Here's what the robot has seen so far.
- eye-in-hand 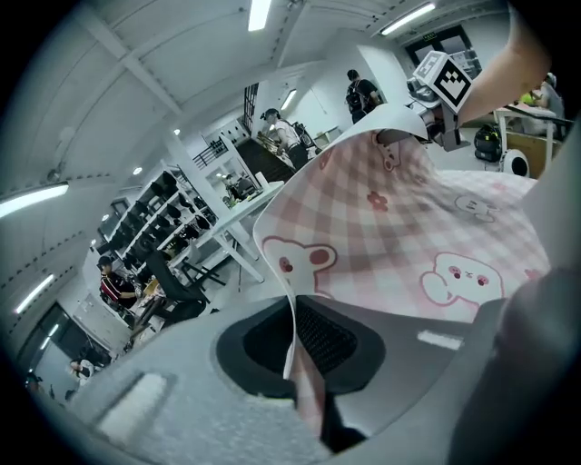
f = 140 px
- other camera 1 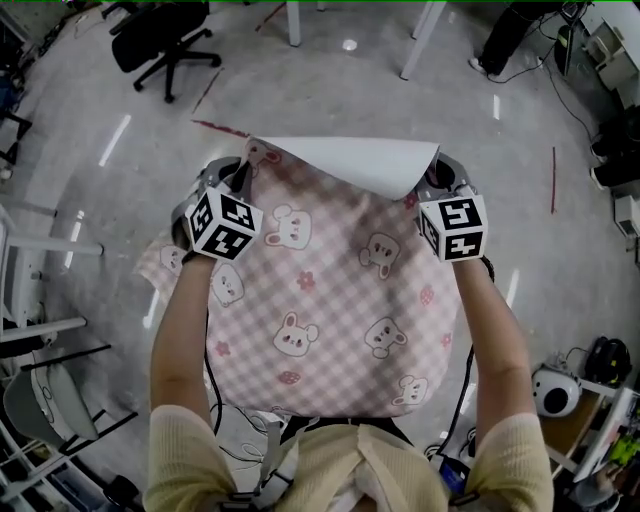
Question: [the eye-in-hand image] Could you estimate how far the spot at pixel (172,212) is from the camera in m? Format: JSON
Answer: {"answer_m": 1.66}

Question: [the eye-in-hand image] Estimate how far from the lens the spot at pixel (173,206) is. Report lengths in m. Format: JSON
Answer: {"answer_m": 1.66}

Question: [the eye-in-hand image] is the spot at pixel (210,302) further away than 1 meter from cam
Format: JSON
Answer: {"answer": true}

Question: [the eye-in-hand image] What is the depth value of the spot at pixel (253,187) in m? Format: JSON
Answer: {"answer_m": 3.93}

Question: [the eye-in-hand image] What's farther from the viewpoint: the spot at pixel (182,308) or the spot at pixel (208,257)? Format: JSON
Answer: {"answer": "spot at pixel (208,257)"}

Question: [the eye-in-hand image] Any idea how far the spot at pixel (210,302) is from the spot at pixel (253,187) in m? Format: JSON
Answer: {"answer_m": 3.26}

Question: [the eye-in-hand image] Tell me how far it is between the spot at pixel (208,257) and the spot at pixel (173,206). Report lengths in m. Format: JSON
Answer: {"answer_m": 1.33}

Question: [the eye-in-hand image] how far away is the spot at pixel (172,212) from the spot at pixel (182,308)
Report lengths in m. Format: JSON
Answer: {"answer_m": 1.45}

